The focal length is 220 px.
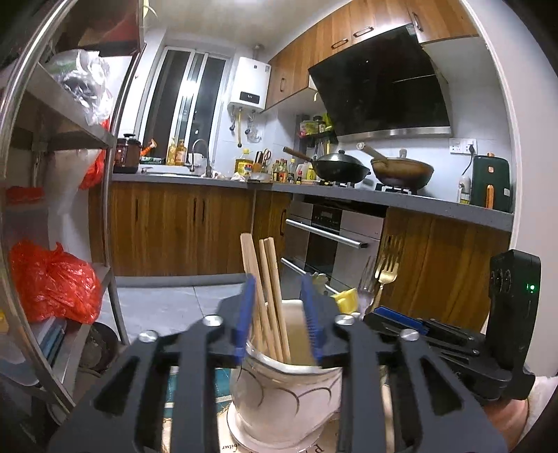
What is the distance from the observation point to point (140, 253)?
1241mm

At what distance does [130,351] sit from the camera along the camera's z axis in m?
0.058

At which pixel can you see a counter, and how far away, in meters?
(418, 202), 0.513 meters

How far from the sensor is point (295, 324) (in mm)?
168

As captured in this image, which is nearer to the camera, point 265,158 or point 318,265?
point 318,265

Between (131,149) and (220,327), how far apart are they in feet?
5.253

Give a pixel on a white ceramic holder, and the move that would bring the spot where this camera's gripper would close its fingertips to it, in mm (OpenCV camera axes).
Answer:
[279, 397], offset (2, 70, -28)

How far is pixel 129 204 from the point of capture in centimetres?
115.0

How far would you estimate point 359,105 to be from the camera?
3.756 feet

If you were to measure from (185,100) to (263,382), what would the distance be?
7.595 ft

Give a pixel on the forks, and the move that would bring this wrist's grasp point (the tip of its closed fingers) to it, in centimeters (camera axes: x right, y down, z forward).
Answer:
(383, 272), offset (13.2, 1.9, 10.7)

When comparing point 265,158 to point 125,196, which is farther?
point 265,158

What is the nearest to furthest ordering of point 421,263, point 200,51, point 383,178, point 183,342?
point 183,342
point 421,263
point 383,178
point 200,51

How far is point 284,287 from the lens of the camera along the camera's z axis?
1.205m

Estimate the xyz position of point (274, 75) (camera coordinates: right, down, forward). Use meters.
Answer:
(-0.018, -1.488, 1.695)

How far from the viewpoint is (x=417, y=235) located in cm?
54.0

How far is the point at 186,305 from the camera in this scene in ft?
4.042

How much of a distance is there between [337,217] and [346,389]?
83.4 cm

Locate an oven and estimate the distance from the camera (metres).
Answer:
(331, 240), 0.879 metres

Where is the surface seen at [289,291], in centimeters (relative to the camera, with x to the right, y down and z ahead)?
(7.1, 34.8, 115.7)

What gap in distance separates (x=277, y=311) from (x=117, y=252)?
1.492 m
